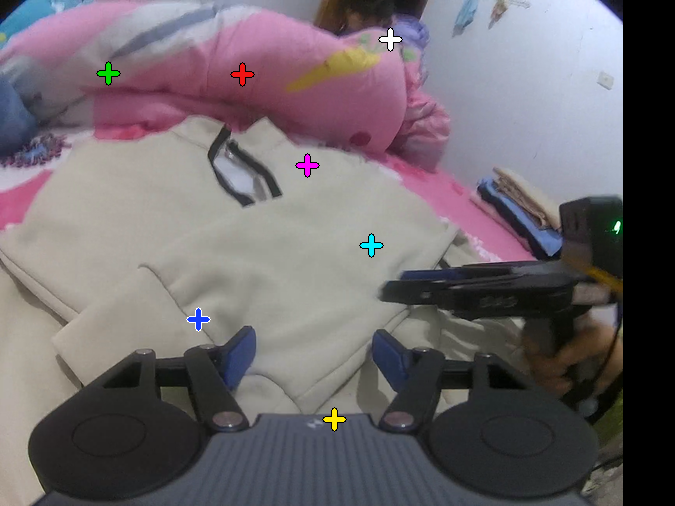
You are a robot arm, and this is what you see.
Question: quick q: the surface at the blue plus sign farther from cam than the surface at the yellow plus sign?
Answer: yes

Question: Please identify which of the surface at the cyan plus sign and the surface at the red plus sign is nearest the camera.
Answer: the surface at the cyan plus sign

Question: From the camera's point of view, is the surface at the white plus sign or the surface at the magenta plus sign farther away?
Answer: the surface at the white plus sign

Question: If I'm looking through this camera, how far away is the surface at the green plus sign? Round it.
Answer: 30 centimeters

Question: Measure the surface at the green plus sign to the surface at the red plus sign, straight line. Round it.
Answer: 24 centimeters

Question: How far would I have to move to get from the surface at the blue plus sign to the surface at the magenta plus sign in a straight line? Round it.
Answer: 32 centimeters

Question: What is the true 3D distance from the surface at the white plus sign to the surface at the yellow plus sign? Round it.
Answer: 75 centimeters

